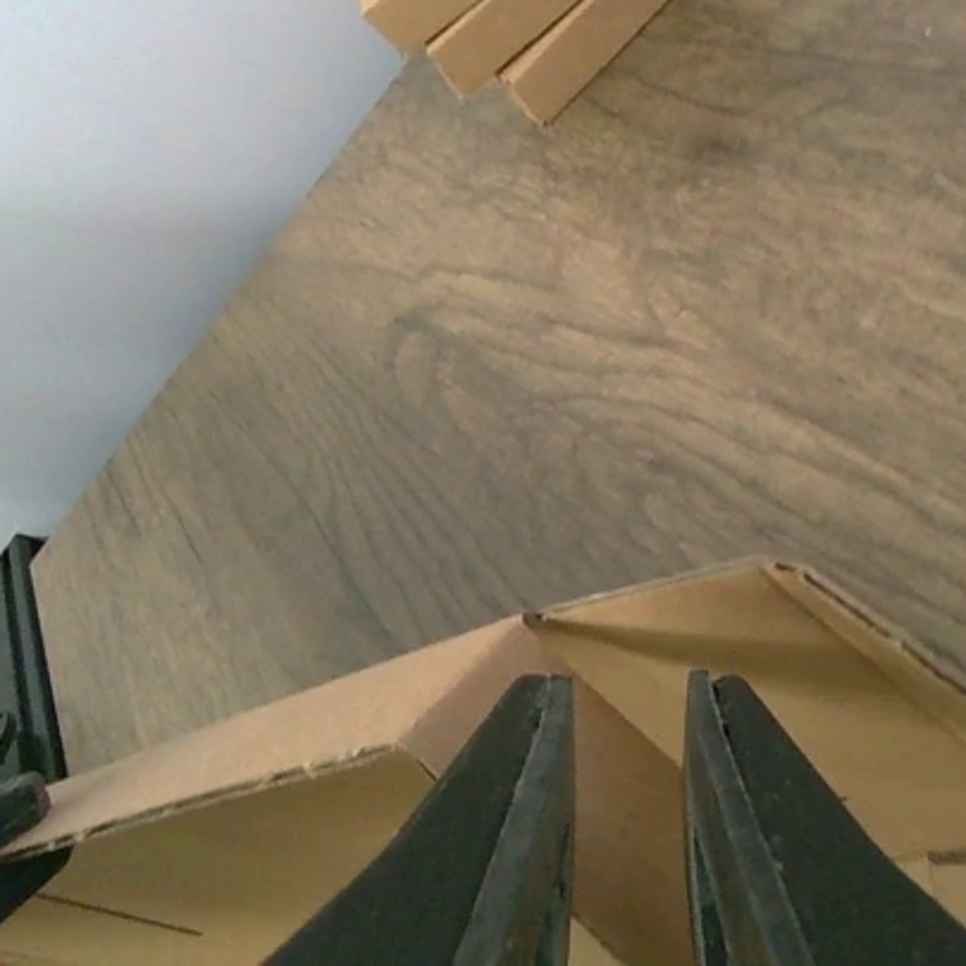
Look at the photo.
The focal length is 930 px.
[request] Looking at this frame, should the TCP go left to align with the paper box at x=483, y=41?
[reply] Yes
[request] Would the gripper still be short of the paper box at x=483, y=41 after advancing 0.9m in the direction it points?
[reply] No
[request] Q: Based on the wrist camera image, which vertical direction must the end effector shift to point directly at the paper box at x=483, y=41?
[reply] Up
